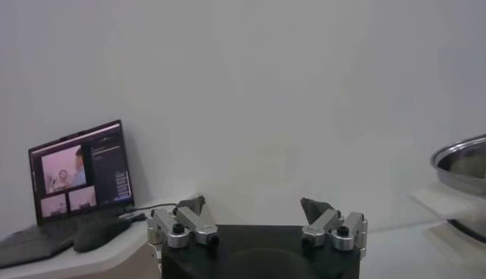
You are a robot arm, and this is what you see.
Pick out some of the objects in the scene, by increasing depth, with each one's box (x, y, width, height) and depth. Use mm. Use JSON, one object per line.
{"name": "silver metal pot", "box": [431, 134, 55, 109], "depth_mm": 372}
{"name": "black computer mouse", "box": [74, 218, 59, 34], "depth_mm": 444}
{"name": "black laptop", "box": [0, 121, 134, 147], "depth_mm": 757}

